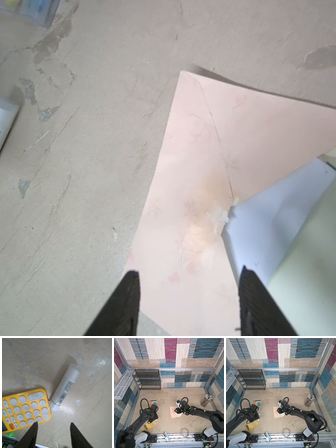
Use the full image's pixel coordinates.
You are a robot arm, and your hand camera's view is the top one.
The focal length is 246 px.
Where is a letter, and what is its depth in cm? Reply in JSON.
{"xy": [271, 212], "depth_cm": 14.9}
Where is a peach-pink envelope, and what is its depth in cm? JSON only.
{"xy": [192, 159], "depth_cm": 17.4}
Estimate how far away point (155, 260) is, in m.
0.17
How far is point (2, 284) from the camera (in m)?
0.23
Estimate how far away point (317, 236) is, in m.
0.14
